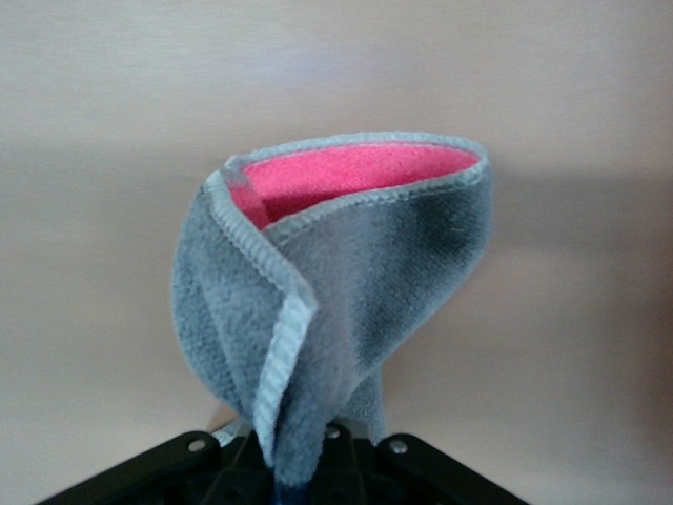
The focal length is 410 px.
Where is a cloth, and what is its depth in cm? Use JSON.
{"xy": [323, 246], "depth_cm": 12.5}
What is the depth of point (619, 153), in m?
0.152
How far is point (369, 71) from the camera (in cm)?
14.8
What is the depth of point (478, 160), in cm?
15.4
